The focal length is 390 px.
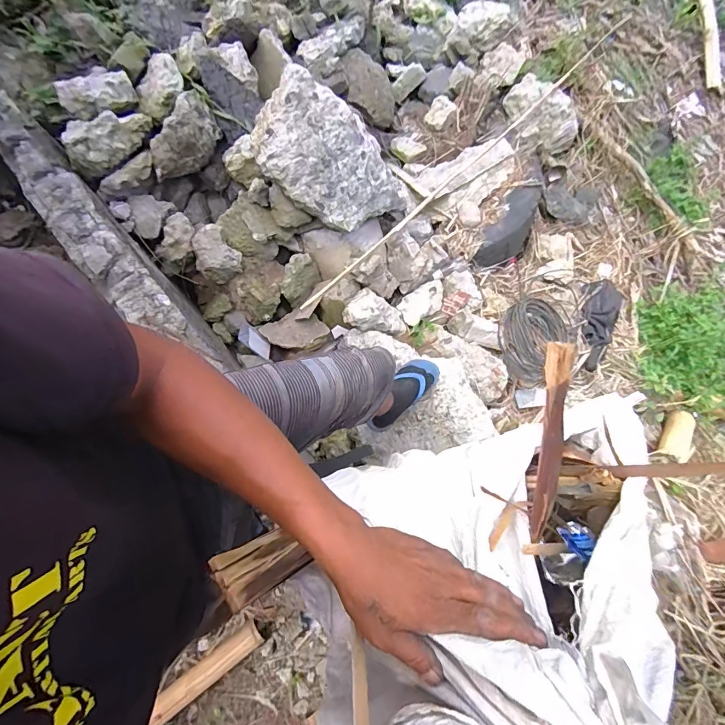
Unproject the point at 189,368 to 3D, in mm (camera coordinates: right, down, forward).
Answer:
(-136, 5, 309)

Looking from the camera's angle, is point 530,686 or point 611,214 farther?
point 611,214

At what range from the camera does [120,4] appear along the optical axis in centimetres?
123.3

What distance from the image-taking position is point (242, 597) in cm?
33.5

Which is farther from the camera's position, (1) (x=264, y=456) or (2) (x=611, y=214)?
(2) (x=611, y=214)

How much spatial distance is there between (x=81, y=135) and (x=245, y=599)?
1.247 metres

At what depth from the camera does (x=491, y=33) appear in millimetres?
1890

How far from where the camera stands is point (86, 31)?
3.840 ft

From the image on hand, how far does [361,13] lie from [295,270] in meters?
1.155

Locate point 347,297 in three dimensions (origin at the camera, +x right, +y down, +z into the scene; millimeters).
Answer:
(-52, -225, 1356)

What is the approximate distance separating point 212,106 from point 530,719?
1454 mm

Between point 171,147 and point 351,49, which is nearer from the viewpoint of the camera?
point 171,147

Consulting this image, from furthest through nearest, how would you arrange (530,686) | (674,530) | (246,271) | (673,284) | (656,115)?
(656,115) → (673,284) → (674,530) → (246,271) → (530,686)

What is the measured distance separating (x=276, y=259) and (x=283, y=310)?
0.606ft

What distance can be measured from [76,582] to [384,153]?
1783 millimetres

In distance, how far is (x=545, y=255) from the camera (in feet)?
5.829

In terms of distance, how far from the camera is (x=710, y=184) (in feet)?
6.844

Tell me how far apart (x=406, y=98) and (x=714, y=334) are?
5.630ft

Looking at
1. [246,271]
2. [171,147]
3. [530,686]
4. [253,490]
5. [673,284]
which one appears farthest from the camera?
[673,284]

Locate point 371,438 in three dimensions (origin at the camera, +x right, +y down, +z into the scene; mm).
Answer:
(28, 234, 1209)

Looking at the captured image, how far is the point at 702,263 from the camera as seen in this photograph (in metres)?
2.044

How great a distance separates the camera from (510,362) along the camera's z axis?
150.6 centimetres

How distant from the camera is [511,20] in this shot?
189.6 centimetres
